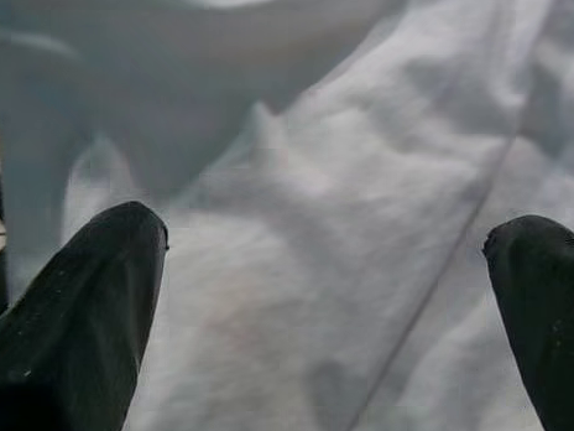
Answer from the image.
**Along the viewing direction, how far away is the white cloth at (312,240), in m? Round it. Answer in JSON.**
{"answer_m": 0.14}

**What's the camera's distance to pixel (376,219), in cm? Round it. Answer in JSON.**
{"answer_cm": 14}

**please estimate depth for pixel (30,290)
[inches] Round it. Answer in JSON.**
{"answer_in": 3}

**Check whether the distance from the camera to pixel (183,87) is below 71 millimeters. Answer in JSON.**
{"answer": false}

